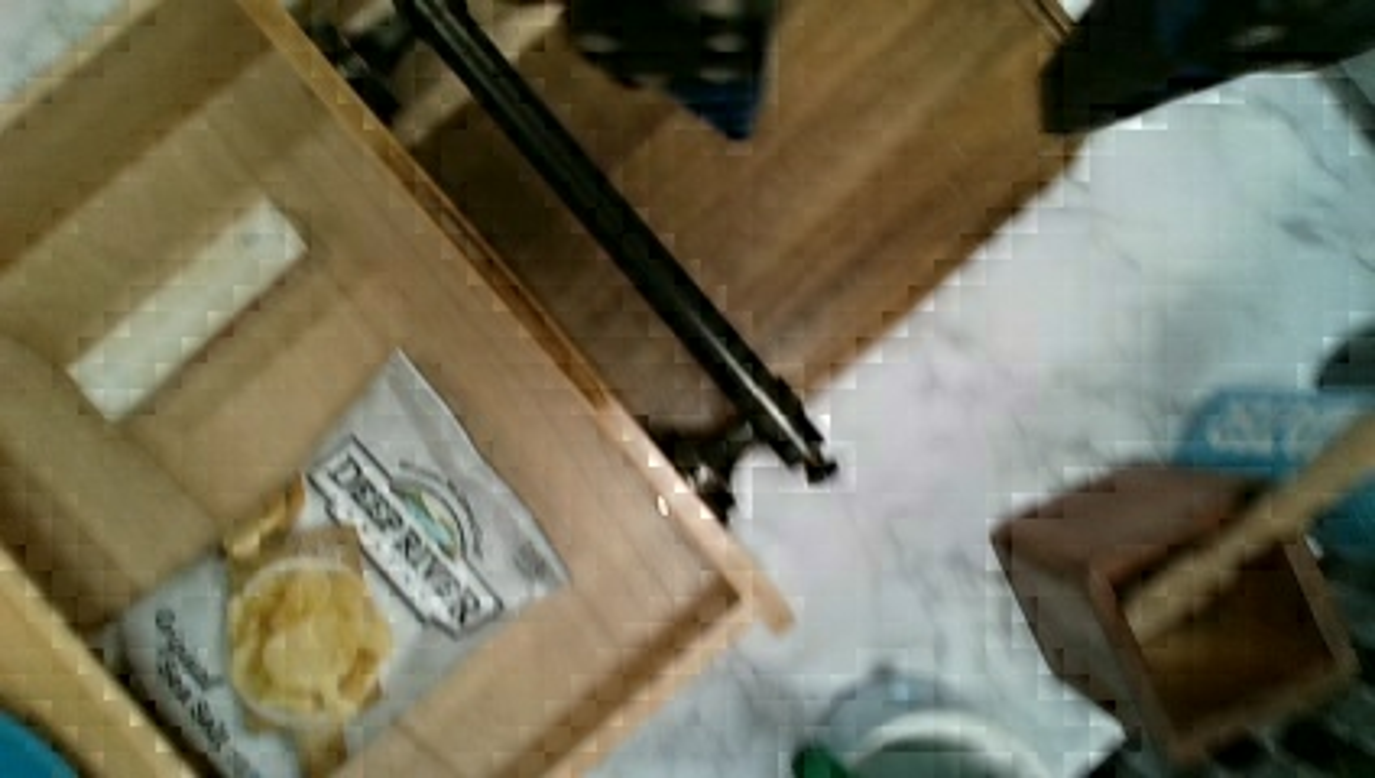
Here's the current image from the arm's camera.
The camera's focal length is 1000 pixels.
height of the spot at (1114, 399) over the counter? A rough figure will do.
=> About 0 cm
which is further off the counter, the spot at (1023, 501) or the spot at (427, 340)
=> The spot at (427, 340)
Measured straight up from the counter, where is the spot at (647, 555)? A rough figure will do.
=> About 3 cm
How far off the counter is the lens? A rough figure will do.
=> About 51 cm
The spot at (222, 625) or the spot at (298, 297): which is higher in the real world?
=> The spot at (222, 625)
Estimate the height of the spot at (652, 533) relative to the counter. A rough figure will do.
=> About 3 cm
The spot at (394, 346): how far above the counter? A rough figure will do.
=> About 3 cm
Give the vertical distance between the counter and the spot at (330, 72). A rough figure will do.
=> About 11 cm
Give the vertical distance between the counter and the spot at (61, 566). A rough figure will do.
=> About 3 cm
